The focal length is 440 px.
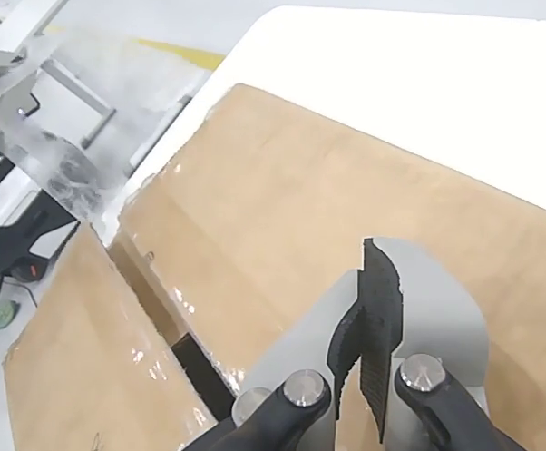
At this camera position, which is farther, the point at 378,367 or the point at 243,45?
the point at 243,45

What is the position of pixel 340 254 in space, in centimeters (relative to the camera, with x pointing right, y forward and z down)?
(2.5, 16.8, 1.1)

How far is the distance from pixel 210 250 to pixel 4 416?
202.3 centimetres

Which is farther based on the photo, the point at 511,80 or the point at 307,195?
the point at 511,80

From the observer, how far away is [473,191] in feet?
0.470

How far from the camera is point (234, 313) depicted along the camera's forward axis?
0.182 m

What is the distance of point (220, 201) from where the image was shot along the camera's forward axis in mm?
226

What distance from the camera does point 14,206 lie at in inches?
73.34

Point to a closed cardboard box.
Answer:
(532, 282)

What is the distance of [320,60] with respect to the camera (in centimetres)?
56.3

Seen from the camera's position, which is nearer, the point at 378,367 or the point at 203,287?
the point at 378,367

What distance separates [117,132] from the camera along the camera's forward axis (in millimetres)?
2319

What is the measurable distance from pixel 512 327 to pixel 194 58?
7.676ft

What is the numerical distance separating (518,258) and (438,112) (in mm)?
303

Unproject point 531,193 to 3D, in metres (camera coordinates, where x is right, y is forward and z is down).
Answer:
(0.186, 0.290, -0.026)

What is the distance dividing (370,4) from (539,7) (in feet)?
2.194

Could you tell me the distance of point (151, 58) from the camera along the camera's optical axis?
2.575 metres

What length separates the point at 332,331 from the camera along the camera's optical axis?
9.9 centimetres
